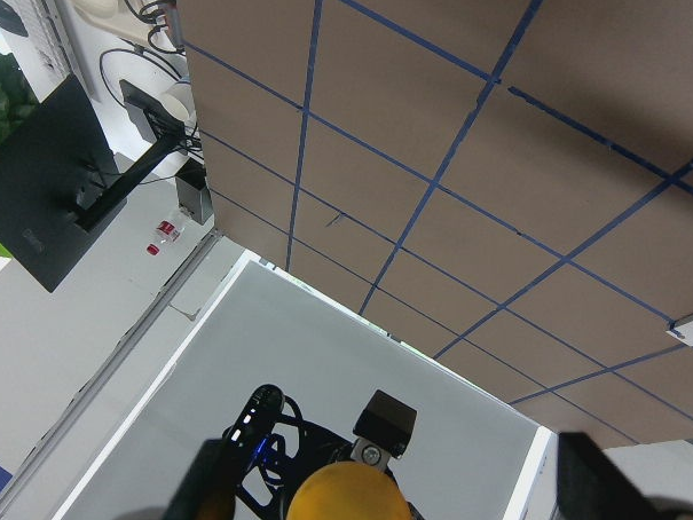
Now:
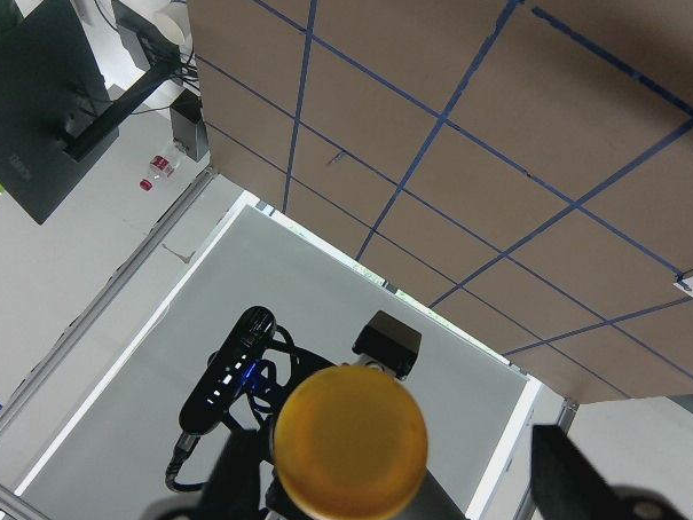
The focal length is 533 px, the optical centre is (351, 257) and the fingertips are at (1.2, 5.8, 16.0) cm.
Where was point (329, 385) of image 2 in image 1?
[330, 484]
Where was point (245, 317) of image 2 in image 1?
[256, 395]
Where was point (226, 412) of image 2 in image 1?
[239, 486]
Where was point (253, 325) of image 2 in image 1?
[263, 402]
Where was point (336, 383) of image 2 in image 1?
[336, 479]
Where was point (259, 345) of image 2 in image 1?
[269, 420]
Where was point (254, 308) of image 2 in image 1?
[264, 386]
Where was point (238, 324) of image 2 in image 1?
[250, 402]
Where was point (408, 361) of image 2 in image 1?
[403, 441]
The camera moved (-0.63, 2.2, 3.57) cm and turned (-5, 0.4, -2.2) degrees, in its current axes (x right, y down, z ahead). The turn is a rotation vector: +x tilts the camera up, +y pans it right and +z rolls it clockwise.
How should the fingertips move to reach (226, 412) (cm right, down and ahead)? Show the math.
Match in image 1: (239, 486)
Lens distortion: small
Without the rotation = (239, 486) rotated by (5, -0.4, 2.2) degrees = (231, 429)
Disparity in y = 429 - 412 = 17 px
Pixels from centre = 429 - 257 = 172 px
Depth = (focal length * move down - pixels from centre * move ahead) / disparity = (533 * 2.2 - 172 * 3.57) / 17 = (1172.6 - 614.04) / 17 = 558.56 / 17 = 32.9 cm
Right of the camera = (x - centre x) * depth / focal length = (226 - 351) * 32.9 / 533 = -7.7 cm
Down from the camera = (y - centre y) * depth / focal length = (412 - 257) * 32.9 / 533 = 9.6 cm
Offset = (right, down, depth) - fingertips = (-7.7, 9.6, 32.9) - (1.2, 5.8, 16.0) = (-8.9, 3.8, 16.9) cm
Between the fingers? no
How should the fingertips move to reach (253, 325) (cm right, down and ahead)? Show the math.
Match in image 1: (263, 402)
Lens distortion: small
Without the rotation = (263, 402) rotated by (5, -0.4, 2.2) degrees = (256, 350)
Disparity in y = 350 - 325 = 25 px
Pixels from centre = 350 - 257 = 93 px
Depth = (focal length * move down - pixels from centre * move ahead) / disparity = (533 * 2.2 - 93 * 3.57) / 25 = (1172.6 - 332.01) / 25 = 840.59 / 25 = 33.6 cm
Right of the camera = (x - centre x) * depth / focal length = (253 - 351) * 33.6 / 533 = -6.2 cm
Down from the camera = (y - centre y) * depth / focal length = (325 - 257) * 33.6 / 533 = 4.3 cm
Offset = (right, down, depth) - fingertips = (-6.2, 4.3, 33.6) - (1.2, 5.8, 16.0) = (-7.4, -1.5, 17.6) cm
Between the fingers? no
